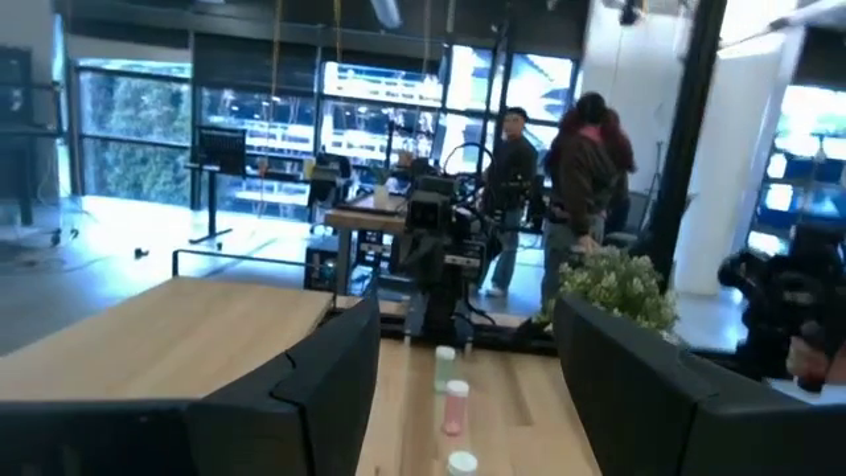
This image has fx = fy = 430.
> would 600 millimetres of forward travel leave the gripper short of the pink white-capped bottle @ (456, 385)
no
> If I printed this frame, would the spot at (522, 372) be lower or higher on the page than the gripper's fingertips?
lower
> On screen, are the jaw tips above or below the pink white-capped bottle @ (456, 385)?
above
